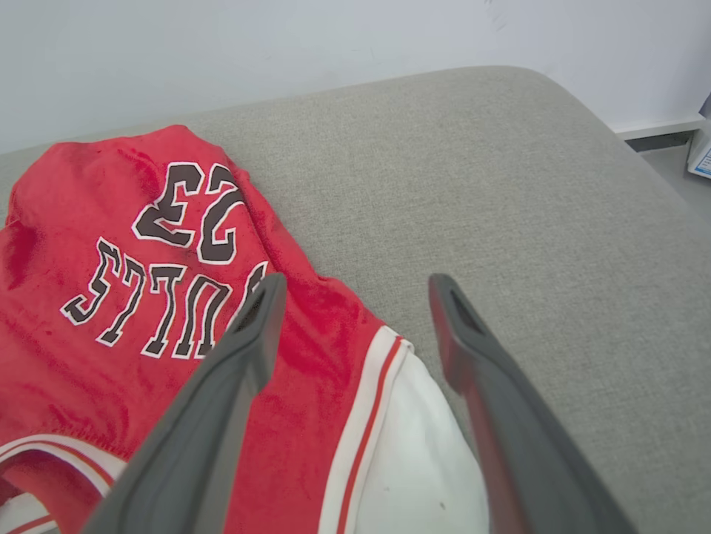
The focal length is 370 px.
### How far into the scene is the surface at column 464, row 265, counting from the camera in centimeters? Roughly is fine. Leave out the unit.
25

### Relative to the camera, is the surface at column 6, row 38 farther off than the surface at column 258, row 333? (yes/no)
Yes

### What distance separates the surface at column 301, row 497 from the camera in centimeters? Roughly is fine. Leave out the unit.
18

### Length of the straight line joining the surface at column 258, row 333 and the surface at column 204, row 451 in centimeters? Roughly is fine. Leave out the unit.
3

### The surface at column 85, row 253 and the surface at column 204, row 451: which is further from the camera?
surface at column 85, row 253

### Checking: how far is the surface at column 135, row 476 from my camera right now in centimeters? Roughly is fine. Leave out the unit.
5

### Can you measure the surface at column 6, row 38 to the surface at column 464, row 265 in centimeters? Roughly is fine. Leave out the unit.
70

